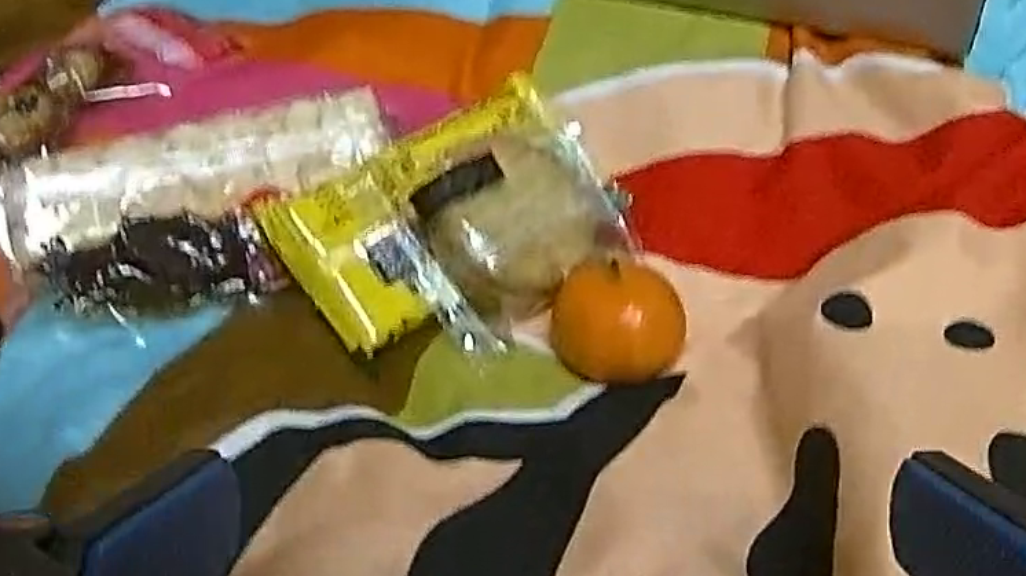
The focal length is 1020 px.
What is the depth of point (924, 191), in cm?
30.8
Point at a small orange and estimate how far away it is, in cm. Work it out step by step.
Pixel: (614, 316)
Opposite edges: (550, 320), (685, 320)
Size in the image = 685 − 550 = 135 px
True size ≈ 3.7 cm
Distance = focal length × true size / size in the image = 1020 × 3.7 / 135 = 28.0 cm
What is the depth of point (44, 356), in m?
0.270
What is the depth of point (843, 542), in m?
0.198
